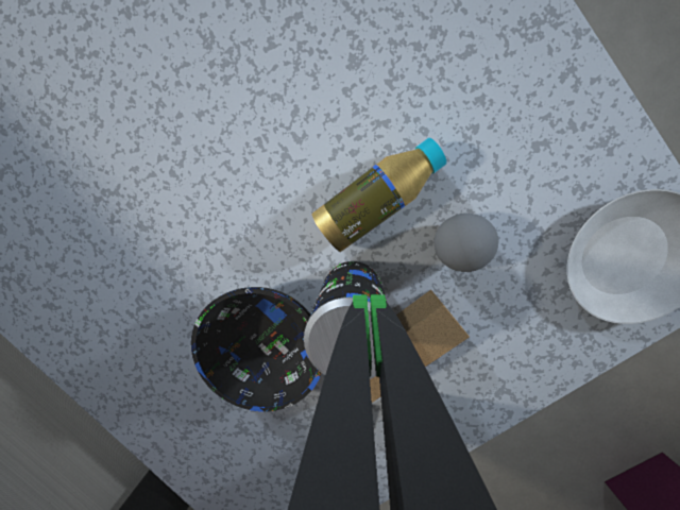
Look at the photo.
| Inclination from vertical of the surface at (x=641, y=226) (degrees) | 90 |
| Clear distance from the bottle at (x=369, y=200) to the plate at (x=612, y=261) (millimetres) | 147 |
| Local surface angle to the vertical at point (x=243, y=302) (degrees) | 45 |
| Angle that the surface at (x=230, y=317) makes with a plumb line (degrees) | 46 |
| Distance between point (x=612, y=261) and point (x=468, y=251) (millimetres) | 178 |
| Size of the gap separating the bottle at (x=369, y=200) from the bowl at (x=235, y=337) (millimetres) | 66 |
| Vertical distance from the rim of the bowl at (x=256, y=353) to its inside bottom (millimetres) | 45 |
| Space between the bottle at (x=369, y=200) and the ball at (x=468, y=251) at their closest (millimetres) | 36 |
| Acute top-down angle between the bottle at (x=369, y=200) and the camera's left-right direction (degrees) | 36 |
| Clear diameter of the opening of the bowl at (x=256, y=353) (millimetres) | 130 |
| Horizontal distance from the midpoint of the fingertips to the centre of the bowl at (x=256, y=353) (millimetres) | 148 |
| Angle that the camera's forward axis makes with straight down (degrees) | 12 |
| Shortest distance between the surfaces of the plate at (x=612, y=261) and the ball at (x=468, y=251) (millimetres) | 77 |
